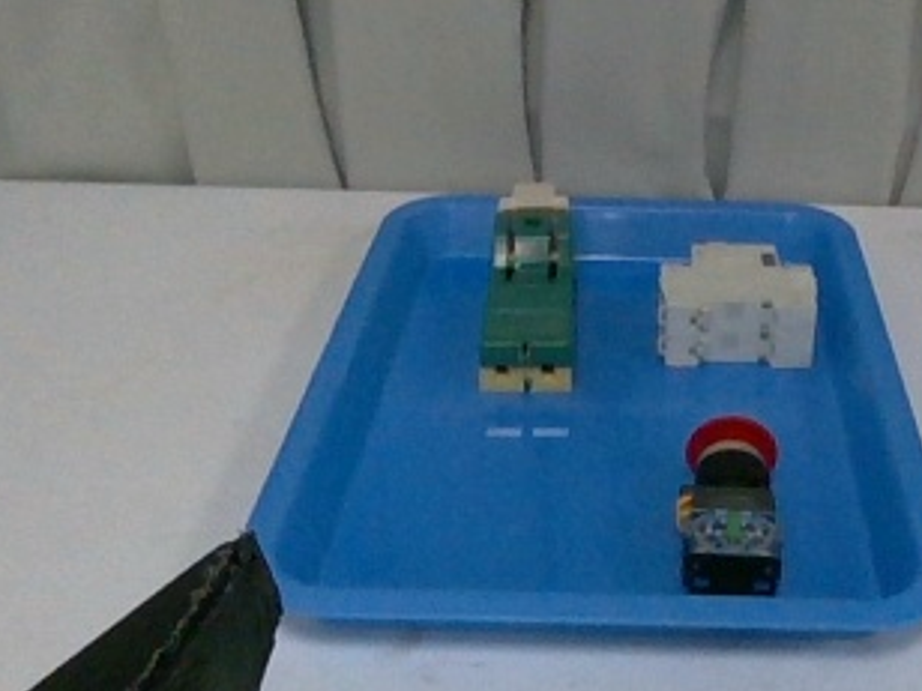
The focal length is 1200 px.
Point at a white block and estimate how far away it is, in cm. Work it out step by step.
Location: (737, 306)
Edges: (660, 305), (815, 305)
Size in pixels = 815 - 660 = 155 px
True size ≈ 7.5 cm
Distance from the camera = focal length * true size / size in pixels = 1200 * 7.5 / 155 = 58.1 cm
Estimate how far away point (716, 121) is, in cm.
72.3
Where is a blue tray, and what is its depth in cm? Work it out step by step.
Location: (426, 507)
Edges: (303, 405), (914, 420)
Size in pixels = sqrt((914 - 303)^2 + (420 - 405)^2) = 611 px
True size ≈ 26.0 cm
Distance from the camera = focal length * true size / size in pixels = 1200 * 26.0 / 611 = 51.1 cm
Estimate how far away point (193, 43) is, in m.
0.690
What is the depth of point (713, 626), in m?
0.414
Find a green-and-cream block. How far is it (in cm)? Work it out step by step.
Location: (531, 300)
Edges: (488, 284), (577, 294)
Size in pixels = sqrt((577 - 488)^2 + (294 - 284)^2) = 90 px
True size ≈ 4.5 cm
Distance from the camera = focal length * true size / size in pixels = 1200 * 4.5 / 90 = 60.0 cm
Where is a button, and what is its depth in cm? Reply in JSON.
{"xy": [725, 501], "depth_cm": 45.5}
